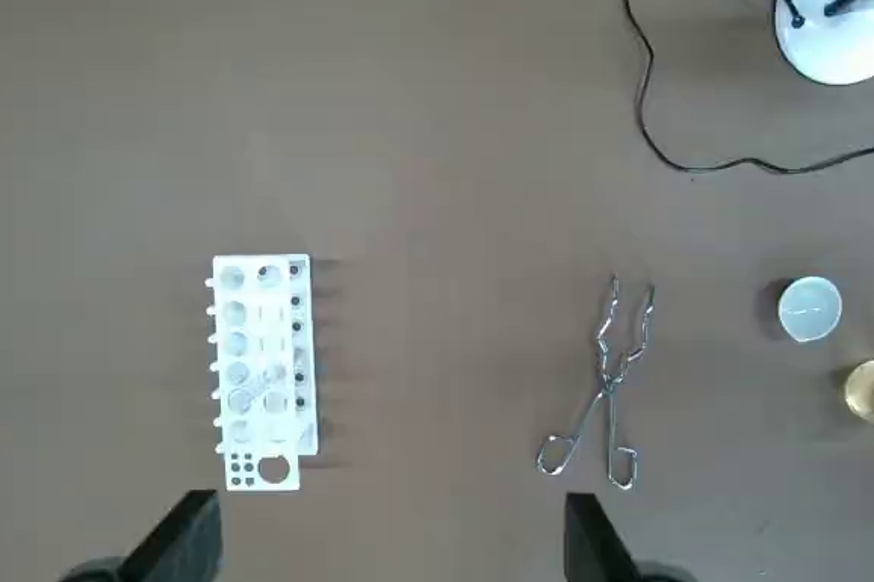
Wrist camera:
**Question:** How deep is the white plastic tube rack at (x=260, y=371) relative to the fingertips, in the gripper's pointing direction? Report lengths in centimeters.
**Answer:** 38.5 cm

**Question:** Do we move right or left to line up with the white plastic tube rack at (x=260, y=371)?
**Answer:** left

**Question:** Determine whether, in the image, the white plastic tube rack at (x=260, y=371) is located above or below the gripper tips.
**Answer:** above

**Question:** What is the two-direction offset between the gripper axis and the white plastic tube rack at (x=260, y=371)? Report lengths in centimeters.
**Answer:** left by 15.4 cm, down by 5.5 cm

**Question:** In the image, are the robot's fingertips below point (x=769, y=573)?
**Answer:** no

